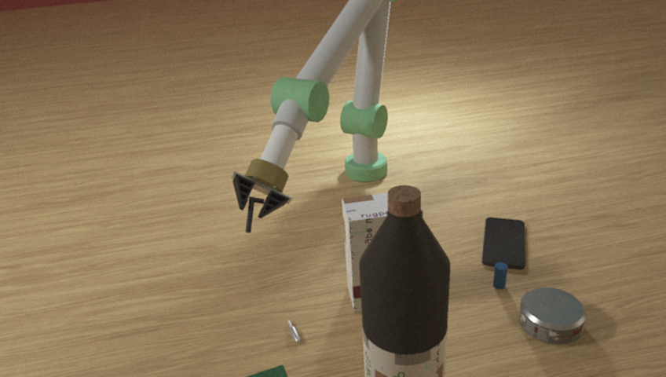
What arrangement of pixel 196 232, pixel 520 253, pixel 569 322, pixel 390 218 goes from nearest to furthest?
1. pixel 390 218
2. pixel 569 322
3. pixel 520 253
4. pixel 196 232

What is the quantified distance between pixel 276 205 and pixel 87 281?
0.36 m

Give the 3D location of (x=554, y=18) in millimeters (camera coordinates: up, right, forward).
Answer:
(741, 964, 2325)

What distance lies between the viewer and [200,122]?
152.4 centimetres

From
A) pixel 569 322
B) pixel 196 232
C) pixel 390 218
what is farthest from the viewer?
pixel 196 232

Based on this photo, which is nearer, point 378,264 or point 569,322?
point 378,264

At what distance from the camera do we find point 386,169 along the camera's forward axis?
3.816 feet

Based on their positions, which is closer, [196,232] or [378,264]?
[378,264]

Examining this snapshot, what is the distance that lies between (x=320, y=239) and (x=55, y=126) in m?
1.03

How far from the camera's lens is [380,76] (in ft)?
3.57

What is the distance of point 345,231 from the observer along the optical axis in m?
0.77

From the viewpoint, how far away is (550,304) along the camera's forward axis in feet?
2.41

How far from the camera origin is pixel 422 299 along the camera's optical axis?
48.6 centimetres

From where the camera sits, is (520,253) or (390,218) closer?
(390,218)

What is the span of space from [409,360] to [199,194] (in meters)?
0.74

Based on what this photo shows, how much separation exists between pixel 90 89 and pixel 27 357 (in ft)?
4.31

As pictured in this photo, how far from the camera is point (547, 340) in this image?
2.339 feet

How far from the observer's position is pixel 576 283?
822 mm

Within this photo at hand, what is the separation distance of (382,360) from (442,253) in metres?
0.13

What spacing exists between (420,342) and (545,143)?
2.919 feet

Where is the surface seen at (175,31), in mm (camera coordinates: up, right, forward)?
(773, -773, 2619)

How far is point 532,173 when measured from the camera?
113.4cm

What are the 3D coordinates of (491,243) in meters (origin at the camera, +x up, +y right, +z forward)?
(-0.095, 0.270, 0.911)
